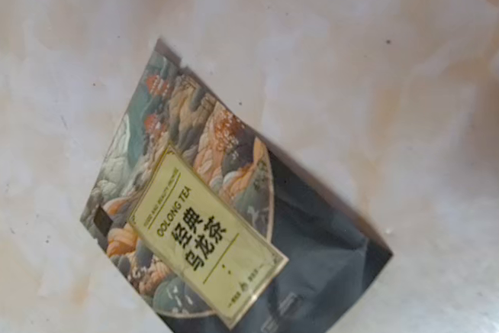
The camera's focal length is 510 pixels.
What would a ruler say the yellowish label is, lengthwise, in centimetres? Format: JSON

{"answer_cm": 5.0}

Depth of the yellowish label from the viewer, in centimetres? Format: JSON

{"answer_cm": 17.2}

